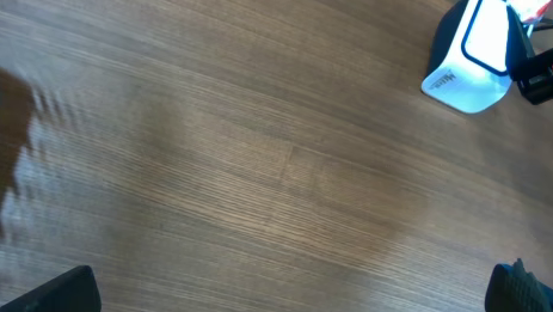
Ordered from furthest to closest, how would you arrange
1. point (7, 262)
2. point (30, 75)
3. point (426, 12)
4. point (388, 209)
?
1. point (426, 12)
2. point (388, 209)
3. point (30, 75)
4. point (7, 262)

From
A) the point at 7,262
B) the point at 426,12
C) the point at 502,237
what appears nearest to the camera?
the point at 7,262

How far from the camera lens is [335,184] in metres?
0.412

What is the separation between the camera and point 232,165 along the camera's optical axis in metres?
0.388

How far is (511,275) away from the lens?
8.4 centimetres

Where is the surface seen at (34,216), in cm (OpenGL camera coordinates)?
(-20.2, -5.1, -33.3)

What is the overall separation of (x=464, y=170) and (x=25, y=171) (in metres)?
0.459

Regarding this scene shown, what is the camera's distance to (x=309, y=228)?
15.49 inches

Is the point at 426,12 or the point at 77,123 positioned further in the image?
the point at 426,12

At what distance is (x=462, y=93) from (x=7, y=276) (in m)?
0.485

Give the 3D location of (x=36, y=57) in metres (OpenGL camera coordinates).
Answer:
(-0.221, 0.090, -0.364)

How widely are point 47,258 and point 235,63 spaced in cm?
25.0

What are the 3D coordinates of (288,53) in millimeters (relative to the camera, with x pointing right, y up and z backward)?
(14, 116, -435)

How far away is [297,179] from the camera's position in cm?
40.2

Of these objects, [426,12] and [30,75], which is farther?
[426,12]

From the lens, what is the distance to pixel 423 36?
493mm

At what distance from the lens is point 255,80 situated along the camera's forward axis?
41.6 centimetres

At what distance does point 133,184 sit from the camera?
1.180 feet

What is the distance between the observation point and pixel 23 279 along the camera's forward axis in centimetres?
32.1

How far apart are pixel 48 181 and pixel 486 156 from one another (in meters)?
0.481

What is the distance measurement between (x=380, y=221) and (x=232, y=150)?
0.176 meters

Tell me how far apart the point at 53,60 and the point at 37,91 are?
0.033 m

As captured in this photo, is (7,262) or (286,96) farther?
(286,96)
